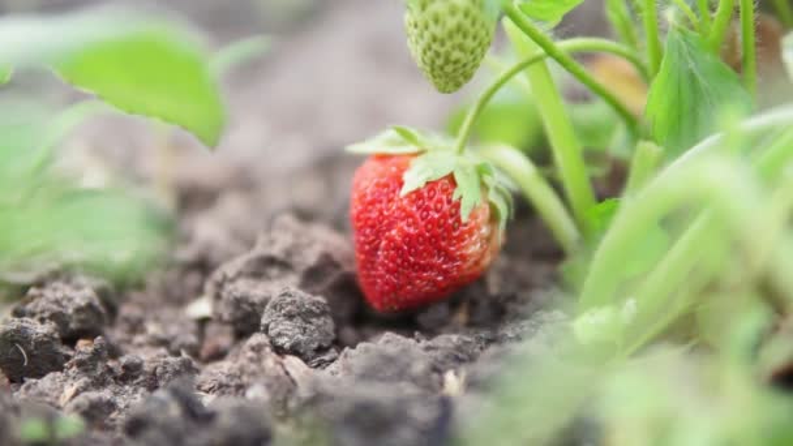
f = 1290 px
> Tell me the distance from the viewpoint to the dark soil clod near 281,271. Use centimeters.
around 31.1 cm
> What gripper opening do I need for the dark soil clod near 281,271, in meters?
around 0.035 m
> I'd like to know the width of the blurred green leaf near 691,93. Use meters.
around 0.025 m
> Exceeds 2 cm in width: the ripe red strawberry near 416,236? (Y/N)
Y
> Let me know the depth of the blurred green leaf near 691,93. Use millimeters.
around 277 mm
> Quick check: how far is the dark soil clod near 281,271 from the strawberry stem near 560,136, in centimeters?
around 7.4 cm
